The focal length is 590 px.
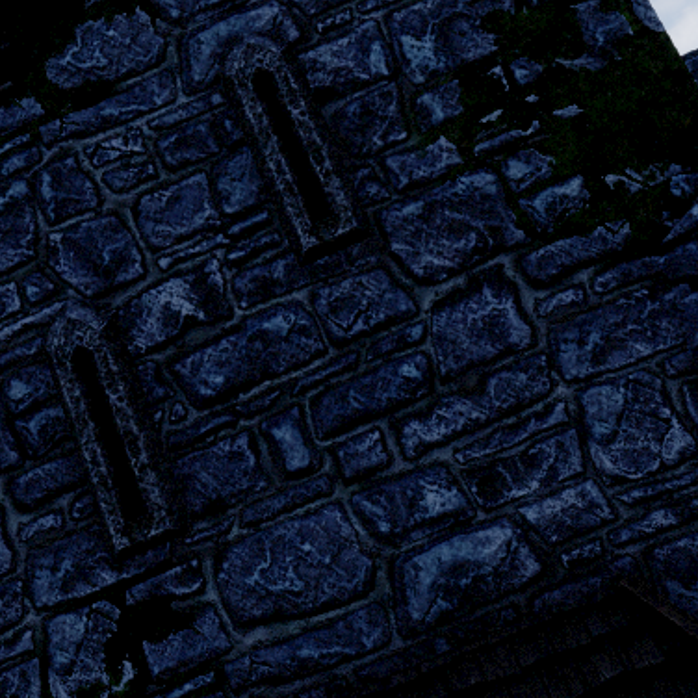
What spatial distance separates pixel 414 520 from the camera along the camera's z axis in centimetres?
476

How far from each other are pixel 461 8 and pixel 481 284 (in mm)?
2497

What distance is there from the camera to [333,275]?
501 cm

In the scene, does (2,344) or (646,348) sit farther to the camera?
(2,344)

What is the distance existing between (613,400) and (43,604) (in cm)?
491

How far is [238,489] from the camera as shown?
496cm

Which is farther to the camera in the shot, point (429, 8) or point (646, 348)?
point (429, 8)

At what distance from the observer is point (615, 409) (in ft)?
15.2

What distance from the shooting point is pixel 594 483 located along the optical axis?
15.1 ft

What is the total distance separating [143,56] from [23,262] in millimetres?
2177

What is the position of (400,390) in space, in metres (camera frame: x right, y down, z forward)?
(0.43, 0.33, 4.86)

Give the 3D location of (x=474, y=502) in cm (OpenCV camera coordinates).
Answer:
(100, 120, 472)

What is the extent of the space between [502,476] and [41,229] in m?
4.53

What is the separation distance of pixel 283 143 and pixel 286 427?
7.97 ft

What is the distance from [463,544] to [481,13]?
4.50 meters

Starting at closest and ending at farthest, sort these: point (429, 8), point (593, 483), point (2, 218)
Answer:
1. point (593, 483)
2. point (429, 8)
3. point (2, 218)

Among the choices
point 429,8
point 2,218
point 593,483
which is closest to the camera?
point 593,483

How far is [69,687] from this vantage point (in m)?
4.99

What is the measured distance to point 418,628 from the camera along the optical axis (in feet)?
15.4

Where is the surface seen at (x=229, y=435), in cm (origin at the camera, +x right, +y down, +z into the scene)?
(-98, 71, 501)

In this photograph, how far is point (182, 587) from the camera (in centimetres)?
495

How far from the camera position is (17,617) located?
201 inches

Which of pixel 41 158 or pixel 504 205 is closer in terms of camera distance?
pixel 504 205
